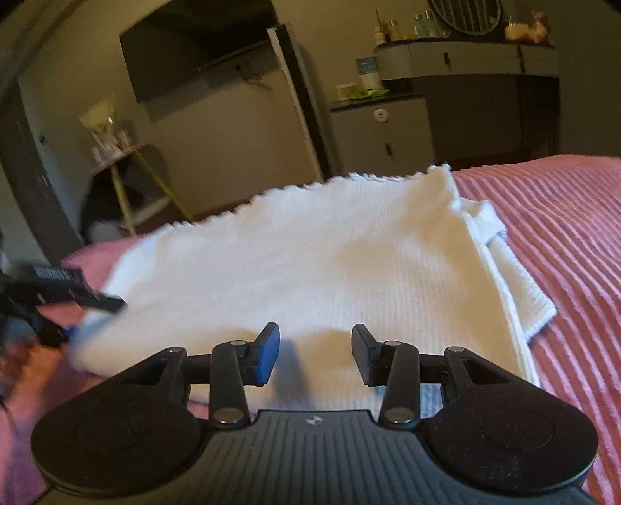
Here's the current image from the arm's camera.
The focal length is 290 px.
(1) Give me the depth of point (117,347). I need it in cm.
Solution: 20.4 cm
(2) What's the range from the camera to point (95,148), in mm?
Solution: 1262 mm
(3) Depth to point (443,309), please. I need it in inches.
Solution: 6.3 in
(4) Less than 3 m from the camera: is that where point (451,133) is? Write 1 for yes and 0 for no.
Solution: 1
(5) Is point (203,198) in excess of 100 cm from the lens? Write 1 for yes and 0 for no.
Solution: 1
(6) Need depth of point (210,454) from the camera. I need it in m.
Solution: 0.044 m
